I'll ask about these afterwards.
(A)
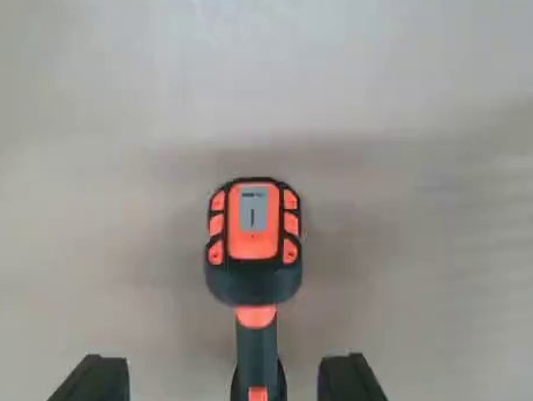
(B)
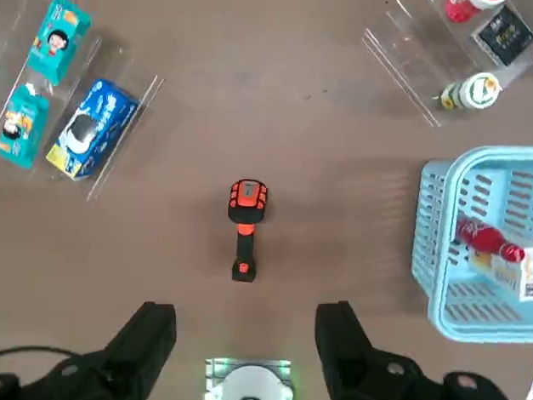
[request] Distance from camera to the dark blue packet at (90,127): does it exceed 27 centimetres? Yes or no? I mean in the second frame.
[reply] yes
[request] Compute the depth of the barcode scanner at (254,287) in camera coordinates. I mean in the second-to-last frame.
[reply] 29.7 centimetres
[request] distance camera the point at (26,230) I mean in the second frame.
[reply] 70.6 centimetres
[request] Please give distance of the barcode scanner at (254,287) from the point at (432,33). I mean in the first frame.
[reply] 22.7 centimetres
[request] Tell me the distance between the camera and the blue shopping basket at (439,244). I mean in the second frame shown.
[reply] 51.8 centimetres
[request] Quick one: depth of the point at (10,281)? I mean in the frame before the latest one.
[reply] 39.3 centimetres
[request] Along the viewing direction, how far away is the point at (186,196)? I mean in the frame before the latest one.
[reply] 37.1 centimetres
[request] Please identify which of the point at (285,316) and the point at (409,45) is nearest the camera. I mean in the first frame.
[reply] the point at (409,45)
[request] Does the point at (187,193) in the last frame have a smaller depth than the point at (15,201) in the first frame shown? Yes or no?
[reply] no
